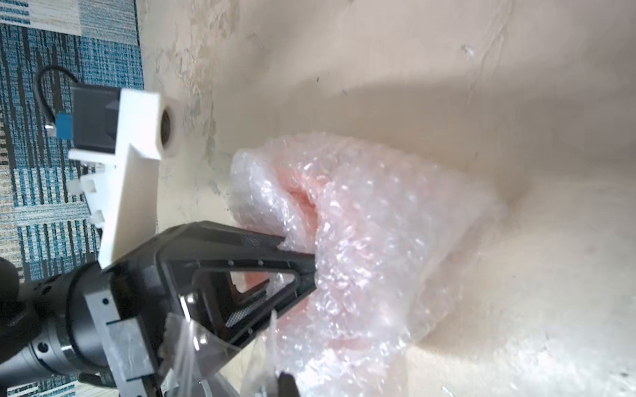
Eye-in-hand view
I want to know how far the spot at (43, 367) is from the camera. The camera is 0.155 metres from the spot at (43, 367).
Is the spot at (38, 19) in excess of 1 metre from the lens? no
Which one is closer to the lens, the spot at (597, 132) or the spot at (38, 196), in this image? The spot at (597, 132) is closest.
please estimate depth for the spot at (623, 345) Estimated at 0.133 metres.
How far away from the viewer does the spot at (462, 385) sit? It's about 0.178 metres away.
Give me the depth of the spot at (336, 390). Its depth is about 0.148 metres.
